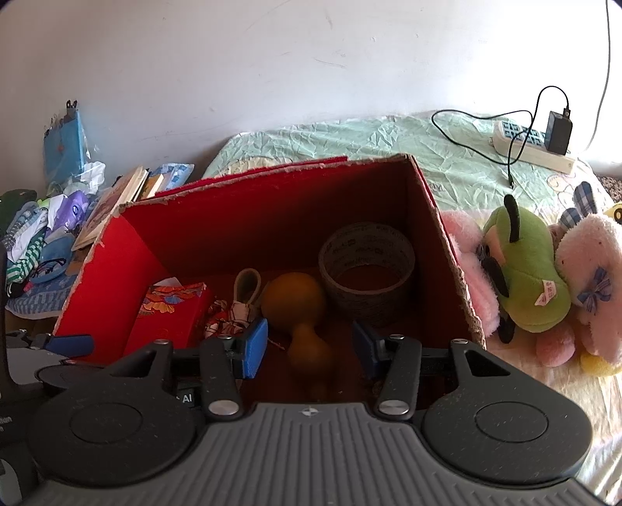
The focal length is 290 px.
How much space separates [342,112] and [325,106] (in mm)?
39

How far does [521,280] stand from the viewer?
0.178 metres

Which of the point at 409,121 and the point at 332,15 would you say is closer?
the point at 332,15

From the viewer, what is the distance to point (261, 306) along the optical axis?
25.2cm

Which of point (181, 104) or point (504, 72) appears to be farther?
point (181, 104)

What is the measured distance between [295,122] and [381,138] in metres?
0.204

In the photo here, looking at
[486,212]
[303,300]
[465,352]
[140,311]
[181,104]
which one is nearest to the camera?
[465,352]

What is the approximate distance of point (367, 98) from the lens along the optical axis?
53.0 cm

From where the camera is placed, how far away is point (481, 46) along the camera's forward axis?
392mm

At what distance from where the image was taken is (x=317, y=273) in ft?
1.020

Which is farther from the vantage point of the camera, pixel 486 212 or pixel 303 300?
pixel 486 212

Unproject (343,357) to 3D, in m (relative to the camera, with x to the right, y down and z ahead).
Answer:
(0.028, 0.090, 0.236)

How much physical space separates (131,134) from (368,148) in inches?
24.08

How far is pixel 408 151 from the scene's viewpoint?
0.449 metres

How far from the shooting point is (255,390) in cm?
22.8

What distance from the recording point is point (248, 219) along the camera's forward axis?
0.881 ft

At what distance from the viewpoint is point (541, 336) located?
7.48 inches

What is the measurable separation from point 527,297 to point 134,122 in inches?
32.98

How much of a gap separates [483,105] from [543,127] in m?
0.163

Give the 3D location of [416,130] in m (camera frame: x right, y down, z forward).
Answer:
(0.200, -0.232, 0.494)

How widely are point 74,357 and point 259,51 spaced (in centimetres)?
58.1

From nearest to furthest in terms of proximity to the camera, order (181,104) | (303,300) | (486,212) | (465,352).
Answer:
(465,352) < (303,300) < (486,212) < (181,104)

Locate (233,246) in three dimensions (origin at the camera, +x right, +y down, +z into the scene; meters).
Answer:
(-0.081, -0.005, 0.296)
